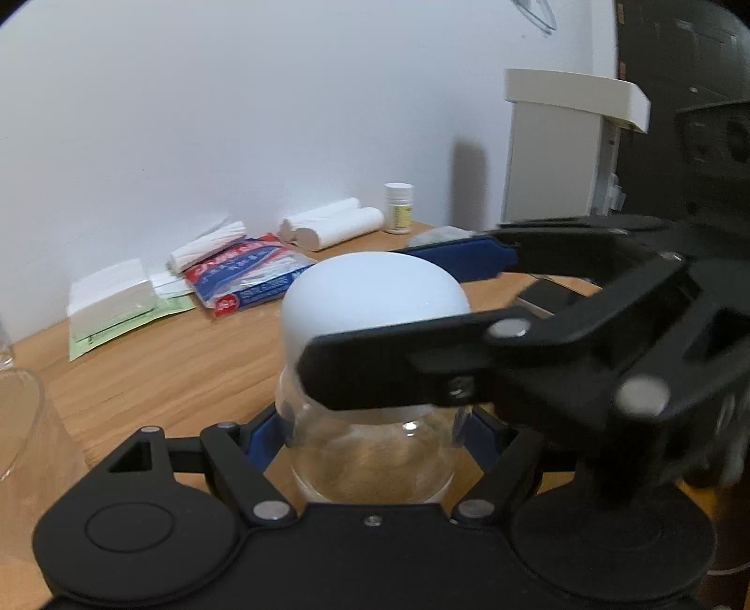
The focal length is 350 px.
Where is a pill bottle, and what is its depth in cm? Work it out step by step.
Position in the image: (399, 207)
Opposite edges: (397, 234), (399, 182)
Size in pixels = √((399 - 397)² + (234 - 182)²) = 52 px
Real size ≈ 7.4 cm
Depth = focal length × real size / size in pixels = 350 × 7.4 / 52 = 49.8 cm
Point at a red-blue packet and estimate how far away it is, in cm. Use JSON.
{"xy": [244, 275], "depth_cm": 31.0}
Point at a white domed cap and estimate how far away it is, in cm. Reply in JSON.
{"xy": [375, 293], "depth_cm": 9.5}
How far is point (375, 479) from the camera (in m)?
0.10
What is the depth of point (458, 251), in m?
0.14
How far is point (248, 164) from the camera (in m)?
0.39
